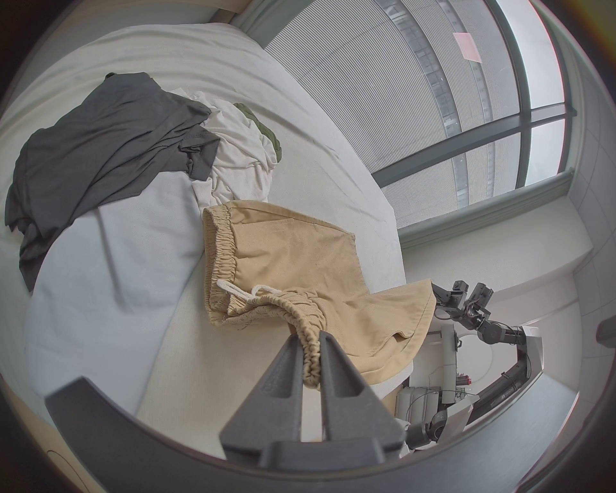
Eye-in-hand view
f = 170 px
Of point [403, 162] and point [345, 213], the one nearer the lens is point [345, 213].
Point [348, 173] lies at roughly 29in from the camera.
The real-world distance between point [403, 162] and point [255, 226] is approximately 58in.
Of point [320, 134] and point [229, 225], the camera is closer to point [229, 225].
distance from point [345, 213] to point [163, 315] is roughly 22in
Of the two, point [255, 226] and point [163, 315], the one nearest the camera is point [163, 315].
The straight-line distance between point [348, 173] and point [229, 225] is 27in.
